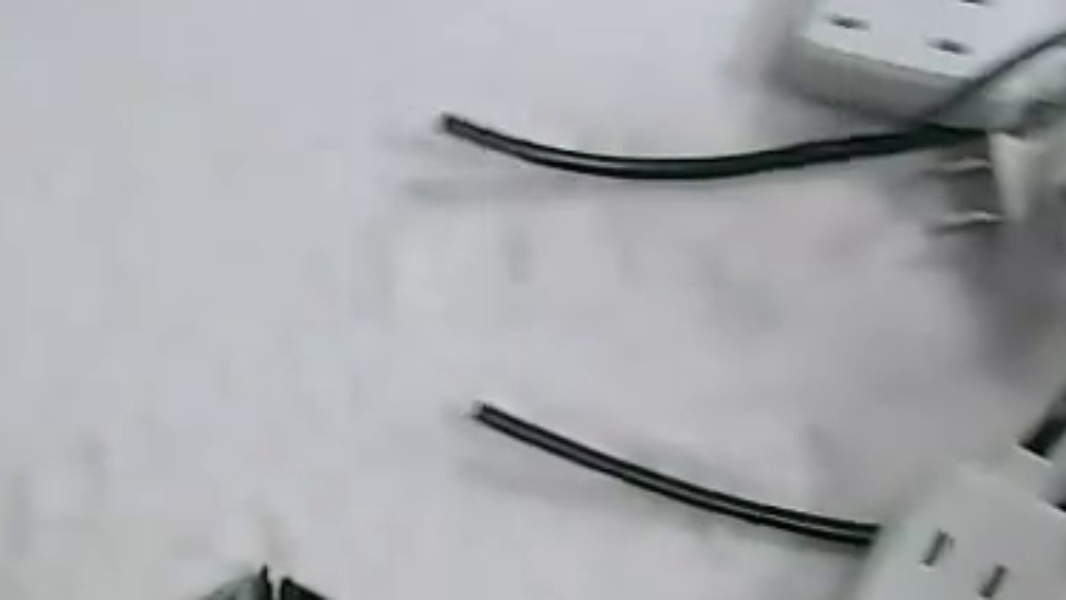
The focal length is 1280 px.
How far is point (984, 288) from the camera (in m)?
0.277
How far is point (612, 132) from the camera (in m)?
0.305
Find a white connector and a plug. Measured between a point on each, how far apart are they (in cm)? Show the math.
White connector: at (979, 550), depth ≈ 25.0 cm
Plug: at (896, 29), depth ≈ 27.4 cm
Gap across the image ≈ 10.8 cm
Depth gap = 27.4 - 25.0 = 2.4 cm
Straight-line distance = sqrt(gap across the image^2 + depth gap^2) = sqrt(10.8^2 + 2.4^2) = 11.1 cm
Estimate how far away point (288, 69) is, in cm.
32.7
